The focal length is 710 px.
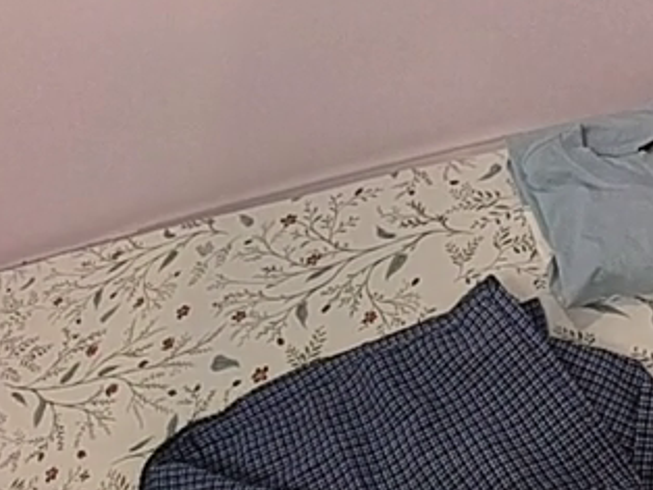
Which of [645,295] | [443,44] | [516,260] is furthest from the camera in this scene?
[443,44]

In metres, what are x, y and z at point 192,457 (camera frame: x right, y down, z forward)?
(-0.111, 0.175, 0.561)

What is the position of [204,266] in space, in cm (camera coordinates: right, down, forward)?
(-13.0, 2.3, 74.9)

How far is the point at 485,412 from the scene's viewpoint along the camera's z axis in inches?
19.00

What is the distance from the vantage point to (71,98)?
0.738 m

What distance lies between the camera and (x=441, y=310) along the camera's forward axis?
22.87 inches

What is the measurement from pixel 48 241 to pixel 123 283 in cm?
19.4

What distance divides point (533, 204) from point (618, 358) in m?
0.175

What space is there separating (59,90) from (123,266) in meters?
0.220

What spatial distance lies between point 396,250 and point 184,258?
0.833 ft

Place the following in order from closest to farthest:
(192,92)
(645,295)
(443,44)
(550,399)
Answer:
(550,399) < (645,295) < (443,44) < (192,92)

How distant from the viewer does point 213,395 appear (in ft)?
2.029

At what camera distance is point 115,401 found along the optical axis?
0.662 metres

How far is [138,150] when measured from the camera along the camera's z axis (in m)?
0.783

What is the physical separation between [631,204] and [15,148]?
680 millimetres

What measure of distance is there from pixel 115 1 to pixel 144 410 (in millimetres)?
395

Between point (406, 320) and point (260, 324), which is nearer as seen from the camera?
point (406, 320)

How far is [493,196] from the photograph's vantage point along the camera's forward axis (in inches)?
25.48

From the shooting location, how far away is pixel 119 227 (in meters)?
0.877

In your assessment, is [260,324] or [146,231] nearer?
[260,324]

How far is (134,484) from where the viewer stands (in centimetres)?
58.1

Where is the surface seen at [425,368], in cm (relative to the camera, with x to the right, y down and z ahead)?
(7.4, 9.3, 52.5)

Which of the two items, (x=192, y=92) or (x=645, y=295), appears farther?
(x=192, y=92)
